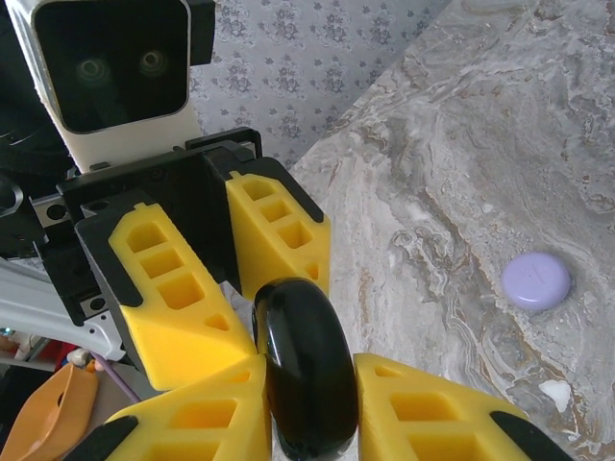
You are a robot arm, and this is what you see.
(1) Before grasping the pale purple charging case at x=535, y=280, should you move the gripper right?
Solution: Yes.
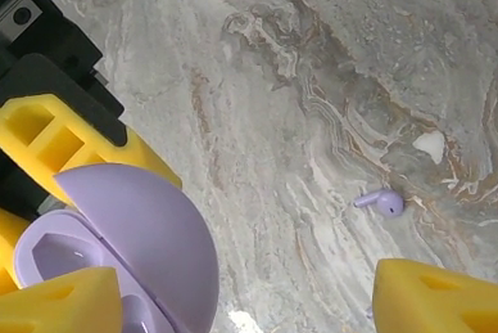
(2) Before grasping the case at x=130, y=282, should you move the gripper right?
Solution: No.
